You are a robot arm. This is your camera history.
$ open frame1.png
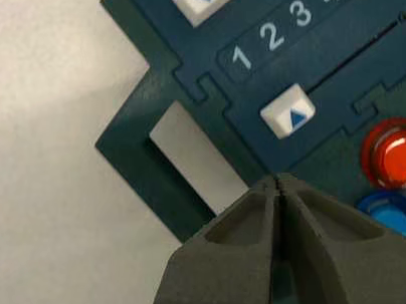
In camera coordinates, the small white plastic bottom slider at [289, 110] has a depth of 17 cm.
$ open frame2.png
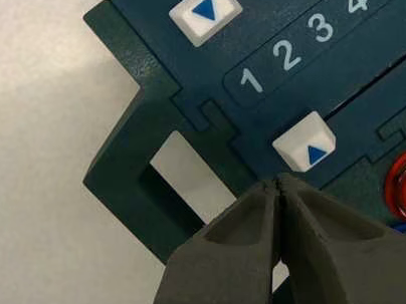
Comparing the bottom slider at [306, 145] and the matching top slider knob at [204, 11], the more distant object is the bottom slider.
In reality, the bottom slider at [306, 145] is 2 cm wide.
